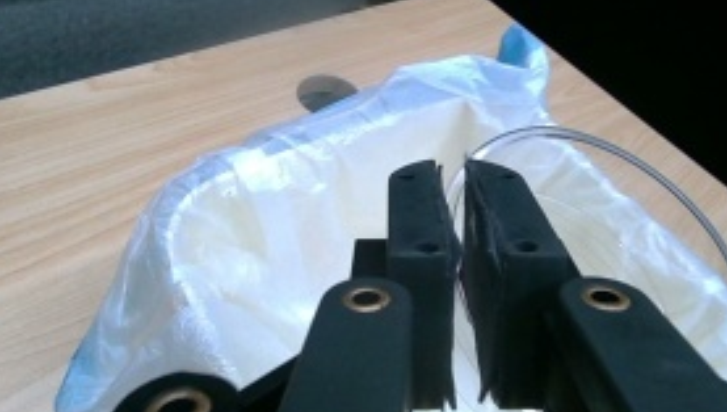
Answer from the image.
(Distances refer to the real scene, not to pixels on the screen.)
If I drew a straight line from the spot at 560,185 to the spot at 478,98, how long would it be?
=> 5 centimetres
From this vantage point, how far off is the blue-white bag located at 232,219?
=> 19 centimetres
Given 14 centimetres, is the spot at 591,255 nearer the camera than that? Yes or no?
=> no
